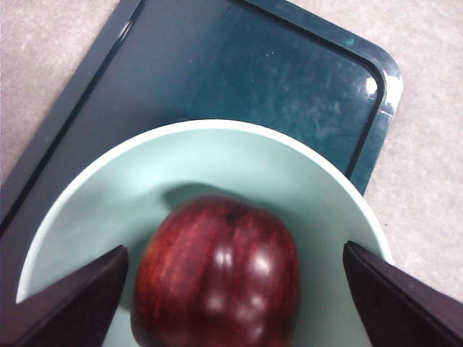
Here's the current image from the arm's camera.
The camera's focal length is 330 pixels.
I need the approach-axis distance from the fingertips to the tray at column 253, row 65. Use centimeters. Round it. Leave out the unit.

9

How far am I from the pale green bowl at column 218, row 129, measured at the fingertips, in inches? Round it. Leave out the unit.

2

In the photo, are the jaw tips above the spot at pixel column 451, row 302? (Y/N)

Y

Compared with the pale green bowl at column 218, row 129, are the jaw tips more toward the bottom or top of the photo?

bottom

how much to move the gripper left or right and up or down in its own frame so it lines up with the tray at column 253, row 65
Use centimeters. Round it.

1 to the right and 6 up

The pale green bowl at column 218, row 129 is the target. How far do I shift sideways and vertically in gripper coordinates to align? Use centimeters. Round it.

1 to the left and 4 up

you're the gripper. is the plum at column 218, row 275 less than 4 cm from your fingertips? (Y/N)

Y

